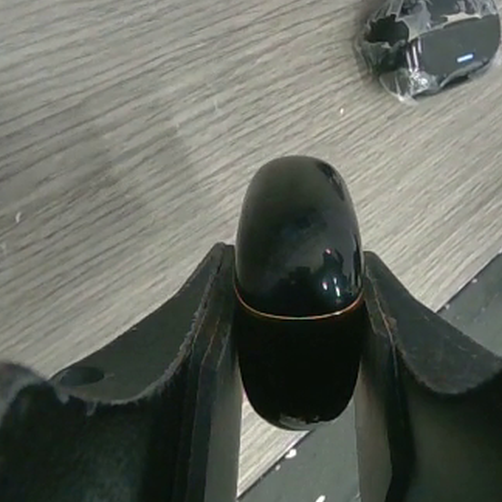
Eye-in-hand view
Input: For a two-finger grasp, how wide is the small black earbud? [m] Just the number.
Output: 0.022
